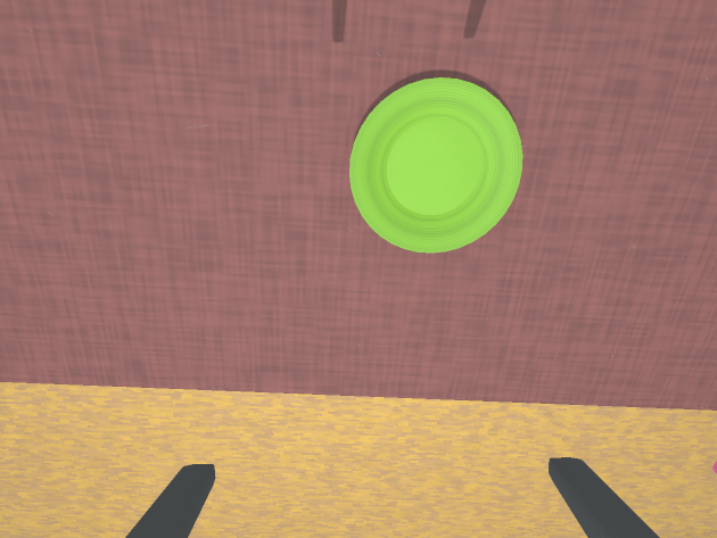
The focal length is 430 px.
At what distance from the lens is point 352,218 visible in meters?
0.38

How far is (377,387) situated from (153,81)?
1.129ft

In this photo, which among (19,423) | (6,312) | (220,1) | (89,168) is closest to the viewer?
(220,1)

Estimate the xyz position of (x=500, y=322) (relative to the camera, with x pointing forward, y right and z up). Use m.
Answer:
(0.420, 0.140, -0.053)

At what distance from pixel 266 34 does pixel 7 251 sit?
0.987 feet

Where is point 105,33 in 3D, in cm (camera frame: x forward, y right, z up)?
(32.0, -18.9, 17.5)

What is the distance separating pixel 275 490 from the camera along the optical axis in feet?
5.66

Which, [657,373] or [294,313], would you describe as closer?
[294,313]

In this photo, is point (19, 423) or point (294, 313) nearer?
point (294, 313)

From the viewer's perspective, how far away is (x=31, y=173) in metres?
0.36

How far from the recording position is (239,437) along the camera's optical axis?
5.300ft

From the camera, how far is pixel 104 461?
5.422 ft

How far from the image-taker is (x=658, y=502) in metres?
1.78

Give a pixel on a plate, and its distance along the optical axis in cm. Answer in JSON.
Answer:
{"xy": [436, 165], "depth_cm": 35.6}

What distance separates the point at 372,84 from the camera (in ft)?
1.10

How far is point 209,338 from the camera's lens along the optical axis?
423 mm

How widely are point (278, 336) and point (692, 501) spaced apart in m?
2.20

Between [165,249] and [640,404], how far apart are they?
512 millimetres
